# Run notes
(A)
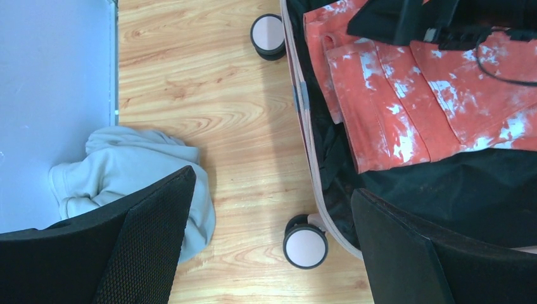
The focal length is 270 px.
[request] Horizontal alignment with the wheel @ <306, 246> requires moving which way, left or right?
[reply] right
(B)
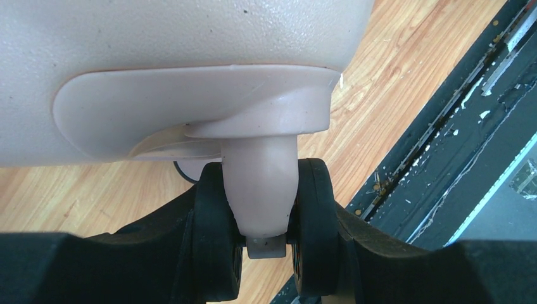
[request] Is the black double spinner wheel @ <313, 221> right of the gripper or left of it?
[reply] right
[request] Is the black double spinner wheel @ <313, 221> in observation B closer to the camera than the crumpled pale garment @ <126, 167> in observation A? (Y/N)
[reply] Y
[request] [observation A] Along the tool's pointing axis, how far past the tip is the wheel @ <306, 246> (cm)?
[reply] 4.5 centimeters
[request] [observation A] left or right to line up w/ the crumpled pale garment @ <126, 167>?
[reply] left
